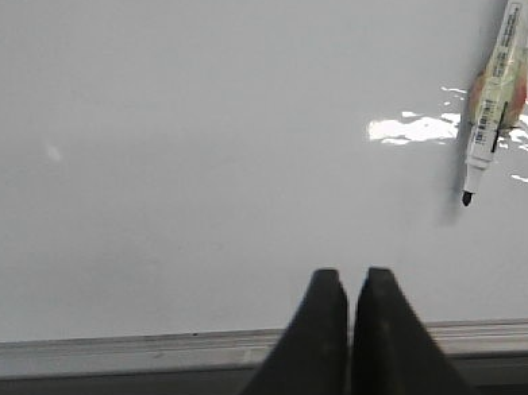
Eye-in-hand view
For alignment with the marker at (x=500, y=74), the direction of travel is right.
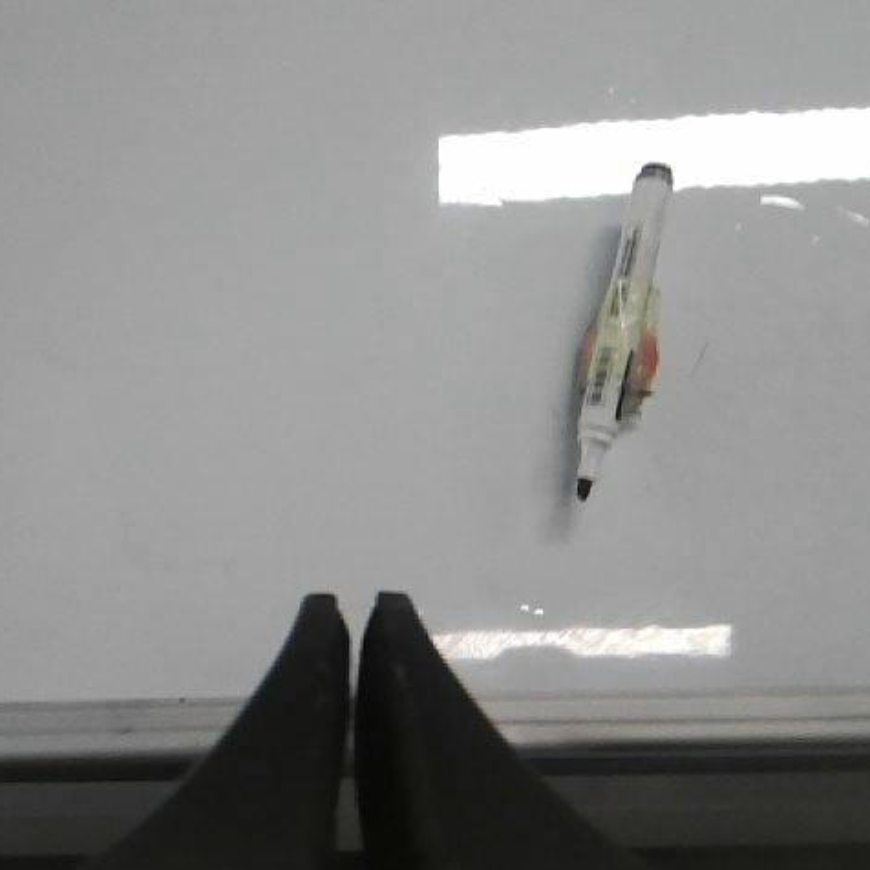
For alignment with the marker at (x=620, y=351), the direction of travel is right.
